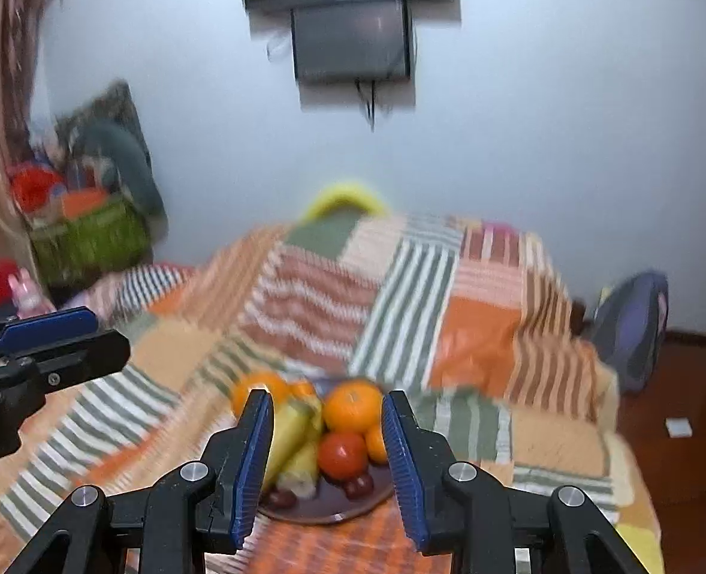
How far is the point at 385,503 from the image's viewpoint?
28.4cm

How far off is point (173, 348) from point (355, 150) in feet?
3.375

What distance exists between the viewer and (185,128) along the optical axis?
1.351 metres

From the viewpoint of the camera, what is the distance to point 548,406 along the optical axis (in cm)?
42.3

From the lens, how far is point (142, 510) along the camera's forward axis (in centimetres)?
5.9

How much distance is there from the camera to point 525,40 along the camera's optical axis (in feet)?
3.144

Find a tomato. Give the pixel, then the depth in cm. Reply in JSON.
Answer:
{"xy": [343, 453], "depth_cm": 30.4}

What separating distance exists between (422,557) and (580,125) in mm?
1368

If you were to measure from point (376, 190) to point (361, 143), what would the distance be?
18.4 centimetres

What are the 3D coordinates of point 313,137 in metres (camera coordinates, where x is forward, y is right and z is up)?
(1.291, -0.139, 0.557)

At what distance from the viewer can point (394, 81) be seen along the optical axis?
1.139 meters

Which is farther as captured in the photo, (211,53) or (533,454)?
(211,53)

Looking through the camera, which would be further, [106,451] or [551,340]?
[551,340]

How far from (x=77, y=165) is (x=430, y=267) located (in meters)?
1.529

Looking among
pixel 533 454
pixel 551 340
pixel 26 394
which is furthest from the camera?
pixel 551 340

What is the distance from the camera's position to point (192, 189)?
1.482 meters

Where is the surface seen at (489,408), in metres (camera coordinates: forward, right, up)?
(0.382, 0.156, -0.134)

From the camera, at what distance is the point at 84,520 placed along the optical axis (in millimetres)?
48

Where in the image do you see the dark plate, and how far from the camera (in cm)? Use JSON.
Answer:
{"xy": [328, 511], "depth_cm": 27.1}
